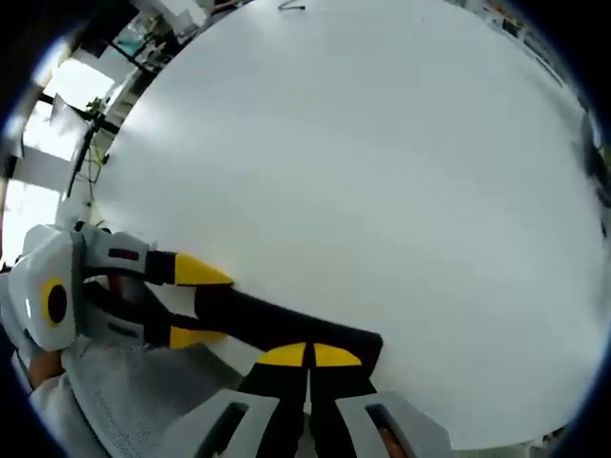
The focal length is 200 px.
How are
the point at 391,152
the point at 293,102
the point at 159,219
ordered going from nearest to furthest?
the point at 391,152
the point at 293,102
the point at 159,219

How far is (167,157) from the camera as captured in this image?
0.694 feet

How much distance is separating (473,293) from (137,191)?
42.4 cm

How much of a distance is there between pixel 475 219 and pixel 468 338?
9.2 cm

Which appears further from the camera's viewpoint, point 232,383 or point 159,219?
point 159,219

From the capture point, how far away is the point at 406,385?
11.5 cm

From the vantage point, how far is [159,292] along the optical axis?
0.591 feet

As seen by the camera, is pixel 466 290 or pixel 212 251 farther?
pixel 212 251

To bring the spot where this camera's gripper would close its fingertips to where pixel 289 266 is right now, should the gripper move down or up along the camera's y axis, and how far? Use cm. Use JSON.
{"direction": "up", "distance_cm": 4.0}

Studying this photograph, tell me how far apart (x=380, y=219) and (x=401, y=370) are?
0.115m

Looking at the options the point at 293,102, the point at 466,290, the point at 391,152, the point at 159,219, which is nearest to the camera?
the point at 466,290

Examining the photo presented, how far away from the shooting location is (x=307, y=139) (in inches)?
6.17

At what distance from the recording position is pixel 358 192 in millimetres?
141

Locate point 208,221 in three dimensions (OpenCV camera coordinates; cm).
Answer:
(-9.2, -2.3, 17.4)

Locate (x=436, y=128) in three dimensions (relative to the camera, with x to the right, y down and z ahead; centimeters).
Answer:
(11.5, -10.4, 12.7)

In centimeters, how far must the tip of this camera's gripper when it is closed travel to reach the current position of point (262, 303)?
4.8

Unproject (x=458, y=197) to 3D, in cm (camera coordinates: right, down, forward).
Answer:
(11.7, -3.8, 12.0)

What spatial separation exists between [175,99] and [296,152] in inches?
12.60

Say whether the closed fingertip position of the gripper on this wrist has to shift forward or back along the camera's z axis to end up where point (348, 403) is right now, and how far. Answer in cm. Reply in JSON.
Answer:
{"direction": "back", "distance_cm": 7.8}

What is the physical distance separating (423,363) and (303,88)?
27.6 centimetres

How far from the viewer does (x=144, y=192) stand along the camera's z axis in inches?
8.61

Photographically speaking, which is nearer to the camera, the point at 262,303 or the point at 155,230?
the point at 262,303

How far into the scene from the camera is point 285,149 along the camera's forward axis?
16.1 cm

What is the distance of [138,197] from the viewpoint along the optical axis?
223mm

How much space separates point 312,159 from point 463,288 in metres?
0.155

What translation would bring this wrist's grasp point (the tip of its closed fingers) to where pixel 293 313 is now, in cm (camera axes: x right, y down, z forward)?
(-2.0, -0.8, 1.0)

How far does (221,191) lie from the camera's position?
0.571 feet
